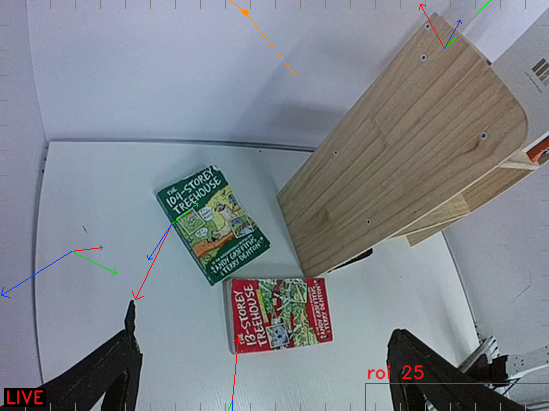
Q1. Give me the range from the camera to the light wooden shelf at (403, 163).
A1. approx. 36.1 cm

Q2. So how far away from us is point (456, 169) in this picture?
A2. approx. 29.3 cm

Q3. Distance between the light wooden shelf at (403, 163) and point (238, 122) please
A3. approx. 39.7 cm

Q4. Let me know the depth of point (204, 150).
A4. approx. 63.2 cm

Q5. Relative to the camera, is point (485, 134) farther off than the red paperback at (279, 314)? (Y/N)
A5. N

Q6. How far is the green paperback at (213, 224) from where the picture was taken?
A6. approx. 52.2 cm

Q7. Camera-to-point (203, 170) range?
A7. approx. 55.7 cm

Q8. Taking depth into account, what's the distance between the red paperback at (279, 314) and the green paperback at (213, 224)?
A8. approx. 20.1 cm

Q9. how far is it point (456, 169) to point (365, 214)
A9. approx. 16.5 cm

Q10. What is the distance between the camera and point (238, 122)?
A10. approx. 64.3 cm

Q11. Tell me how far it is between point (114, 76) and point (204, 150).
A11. approx. 26.0 cm

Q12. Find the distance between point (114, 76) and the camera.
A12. approx. 43.3 cm

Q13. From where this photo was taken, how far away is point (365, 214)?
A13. approx. 43.0 cm

